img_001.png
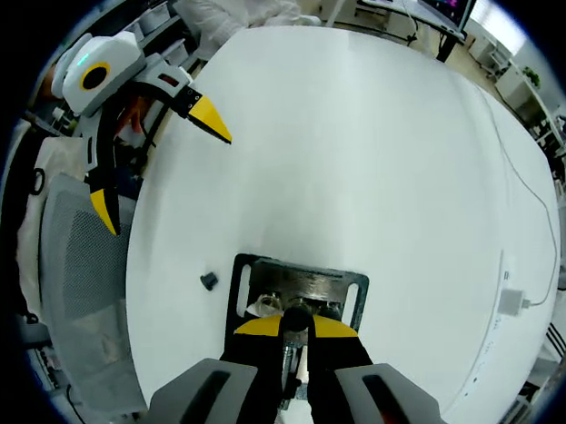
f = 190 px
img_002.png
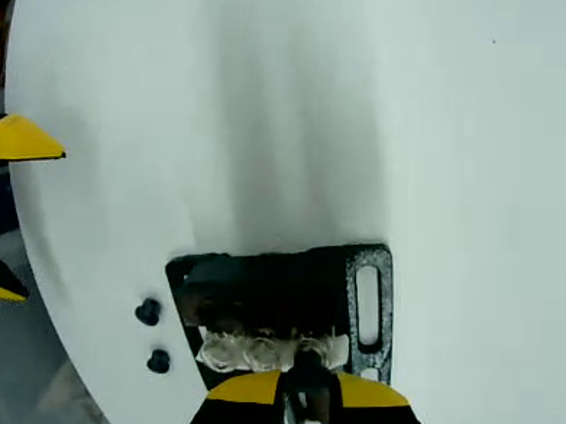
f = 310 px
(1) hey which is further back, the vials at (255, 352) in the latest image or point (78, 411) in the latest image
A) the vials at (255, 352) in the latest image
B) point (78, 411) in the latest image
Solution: B) point (78, 411) in the latest image
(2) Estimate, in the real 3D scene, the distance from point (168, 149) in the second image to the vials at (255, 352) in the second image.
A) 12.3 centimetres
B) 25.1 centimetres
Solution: A) 12.3 centimetres
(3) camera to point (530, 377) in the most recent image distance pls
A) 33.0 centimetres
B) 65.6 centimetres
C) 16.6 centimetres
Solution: C) 16.6 centimetres
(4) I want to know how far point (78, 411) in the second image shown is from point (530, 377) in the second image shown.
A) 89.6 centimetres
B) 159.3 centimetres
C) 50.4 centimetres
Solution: B) 159.3 centimetres
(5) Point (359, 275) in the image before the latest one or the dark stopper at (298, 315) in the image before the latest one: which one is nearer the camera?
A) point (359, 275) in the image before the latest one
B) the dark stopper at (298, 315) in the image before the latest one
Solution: B) the dark stopper at (298, 315) in the image before the latest one
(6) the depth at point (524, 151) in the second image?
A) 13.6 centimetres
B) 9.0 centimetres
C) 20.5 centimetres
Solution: A) 13.6 centimetres
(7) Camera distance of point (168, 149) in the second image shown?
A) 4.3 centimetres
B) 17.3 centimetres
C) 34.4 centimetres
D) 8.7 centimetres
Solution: B) 17.3 centimetres
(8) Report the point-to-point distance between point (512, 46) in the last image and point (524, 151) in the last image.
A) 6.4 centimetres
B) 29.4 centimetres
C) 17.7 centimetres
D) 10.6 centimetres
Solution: A) 6.4 centimetres
